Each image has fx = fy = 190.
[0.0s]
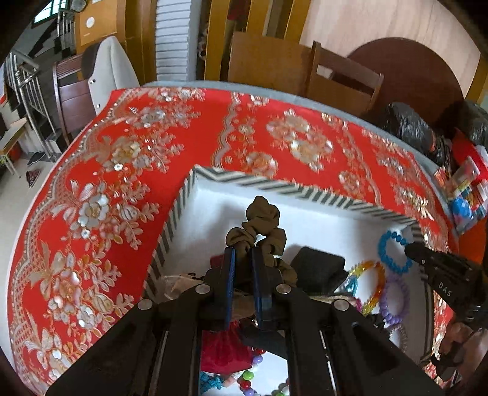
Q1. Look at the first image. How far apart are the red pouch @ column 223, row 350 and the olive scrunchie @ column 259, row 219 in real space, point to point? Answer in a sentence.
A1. The actual distance between the red pouch @ column 223, row 350 and the olive scrunchie @ column 259, row 219 is close to 10.3 cm.

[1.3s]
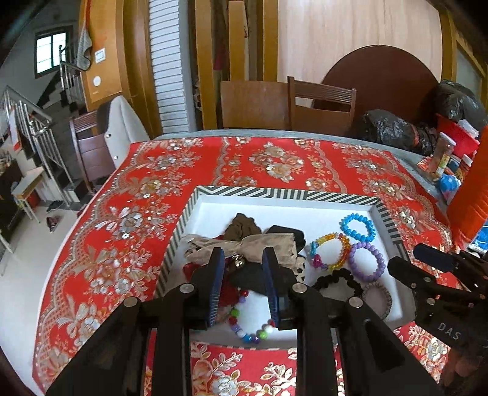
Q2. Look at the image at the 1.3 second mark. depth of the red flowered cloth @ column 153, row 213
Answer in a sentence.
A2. Measured from the camera, the red flowered cloth @ column 153, row 213 is 31.1 cm away.

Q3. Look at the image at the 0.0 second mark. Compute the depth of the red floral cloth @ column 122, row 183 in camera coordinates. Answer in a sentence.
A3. The red floral cloth @ column 122, row 183 sits 20.2 cm from the camera.

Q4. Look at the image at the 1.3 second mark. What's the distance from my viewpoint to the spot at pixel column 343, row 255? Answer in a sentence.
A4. The camera sees the spot at pixel column 343, row 255 at a depth of 23.7 cm.

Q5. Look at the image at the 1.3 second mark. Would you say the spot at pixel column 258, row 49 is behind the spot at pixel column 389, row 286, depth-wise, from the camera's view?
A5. yes

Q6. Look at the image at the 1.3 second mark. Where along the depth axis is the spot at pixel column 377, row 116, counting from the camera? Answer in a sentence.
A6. The depth at the spot at pixel column 377, row 116 is 65.4 cm.

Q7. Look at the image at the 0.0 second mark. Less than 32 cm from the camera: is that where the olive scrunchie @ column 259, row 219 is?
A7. yes

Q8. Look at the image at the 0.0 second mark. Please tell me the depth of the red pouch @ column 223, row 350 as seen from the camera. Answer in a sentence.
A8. The estimated depth of the red pouch @ column 223, row 350 from the camera is 10.4 cm.

